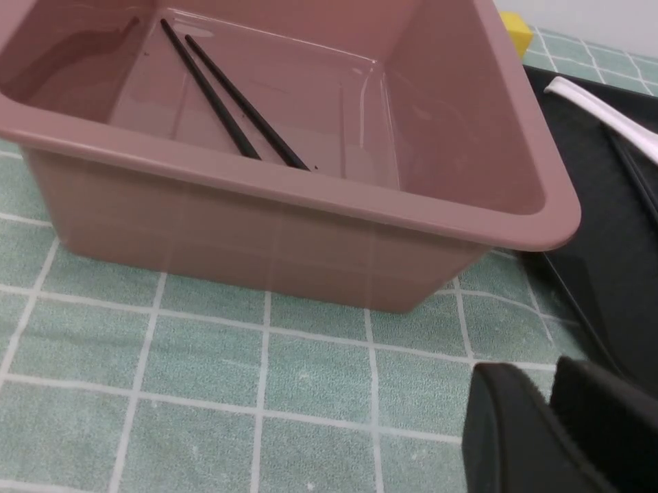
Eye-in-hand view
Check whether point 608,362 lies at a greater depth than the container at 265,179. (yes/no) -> Yes
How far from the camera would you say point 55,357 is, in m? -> It's about 0.229 metres away.
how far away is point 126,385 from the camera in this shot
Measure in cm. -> Around 23.0 centimetres.
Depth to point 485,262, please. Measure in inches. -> It's roughly 13.3 inches from the lens.
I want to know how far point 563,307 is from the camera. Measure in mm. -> About 331 millimetres from the camera.
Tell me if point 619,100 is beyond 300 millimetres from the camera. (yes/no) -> Yes
